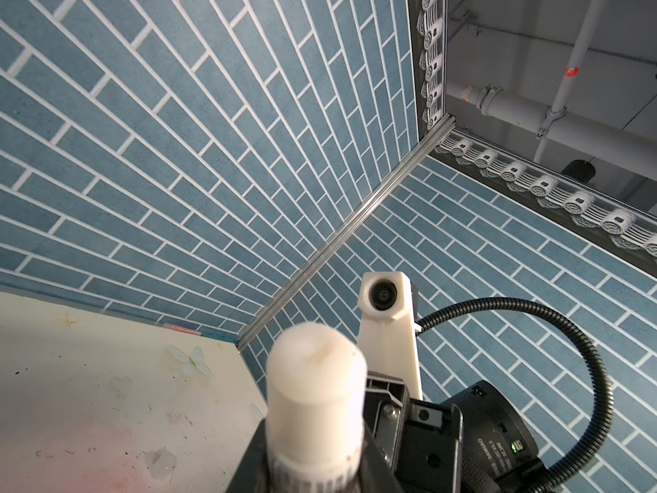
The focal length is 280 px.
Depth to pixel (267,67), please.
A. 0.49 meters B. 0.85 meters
A
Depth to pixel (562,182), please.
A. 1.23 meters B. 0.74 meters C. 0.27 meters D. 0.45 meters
B
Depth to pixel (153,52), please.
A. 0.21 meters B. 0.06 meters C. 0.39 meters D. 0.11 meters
C
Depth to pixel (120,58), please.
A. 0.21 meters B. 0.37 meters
B
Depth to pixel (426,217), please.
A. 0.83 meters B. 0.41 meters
A
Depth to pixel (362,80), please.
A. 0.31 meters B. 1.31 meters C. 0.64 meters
C
